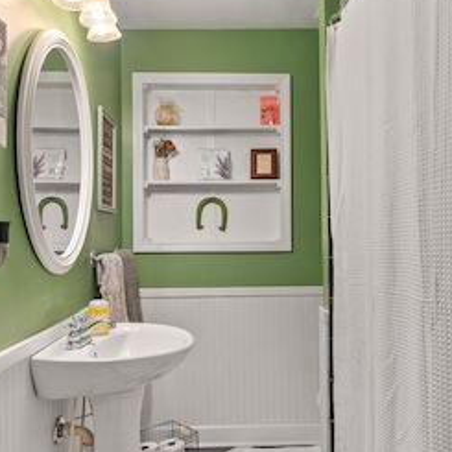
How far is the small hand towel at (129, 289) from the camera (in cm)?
257.8
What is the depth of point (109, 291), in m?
2.31
